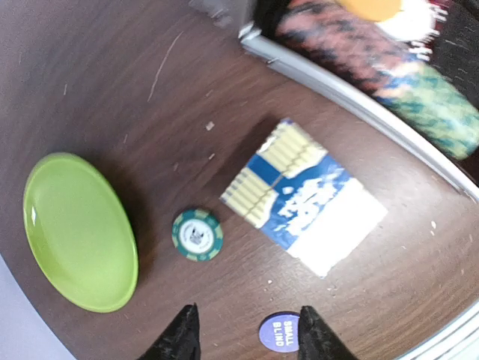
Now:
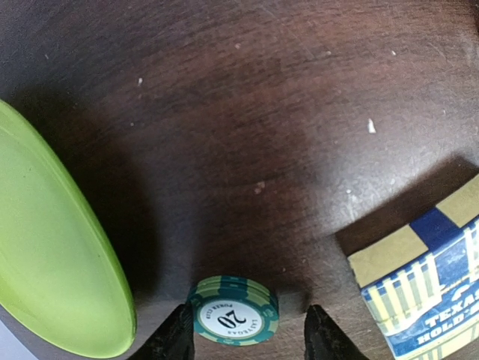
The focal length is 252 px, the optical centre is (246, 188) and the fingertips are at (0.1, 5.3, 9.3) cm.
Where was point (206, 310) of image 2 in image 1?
[182, 233]
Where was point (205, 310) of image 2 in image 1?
[181, 234]
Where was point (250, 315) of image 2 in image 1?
[203, 228]
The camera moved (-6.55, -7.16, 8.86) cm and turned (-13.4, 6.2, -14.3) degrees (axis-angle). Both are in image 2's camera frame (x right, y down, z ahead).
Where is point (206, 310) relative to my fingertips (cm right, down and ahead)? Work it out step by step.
Same point in image 1: (182, 233)
Lens distortion: significant, but it mostly cancels in the depth
Without the rotation = (182, 233) rotated by (13.4, -6.2, 14.3) degrees = (151, 154)
Disparity in y = 154 - 310 = -156 px
Pixels from centre = 154 - 188 = -34 px
Depth = (focal length · move down - pixels from centre · move ahead) / disparity = (252 · (-7.16) - (-34) · 8.86) / (-156) = (-1804.32 - (-301.24)) / (-156) = -1503.08 / (-156) = 9.6 cm
Right of the camera ≈ -1.6 cm
Down from the camera ≈ 5.1 cm
From the fingertips = (right, down, depth) - fingertips = (-1.6, 5.1, 9.6) - (0.1, 5.3, 9.3) = (-1.7, -0.2, 0.3) cm
Would closing now pinch that exact spot? yes
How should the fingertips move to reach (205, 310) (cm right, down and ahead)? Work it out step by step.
Same point in image 1: (181, 234)
Lens distortion: significant, but it mostly cancels in the depth
Without the rotation = (181, 234) rotated by (13.4, -6.2, 14.3) degrees = (149, 154)
Disparity in y = 154 - 310 = -156 px
Pixels from centre = 154 - 188 = -34 px
Depth = (focal length · move down - pixels from centre · move ahead) / disparity = (252 · (-7.16) - (-34) · 8.86) / (-156) = (-1804.32 - (-301.24)) / (-156) = -1503.08 / (-156) = 9.6 cm
Right of the camera ≈ -1.7 cm
Down from the camera ≈ 5.1 cm
From the fingertips = (right, down, depth) - fingertips = (-1.7, 5.1, 9.6) - (0.1, 5.3, 9.3) = (-1.8, -0.2, 0.3) cm
Would closing now pinch that exact spot? yes
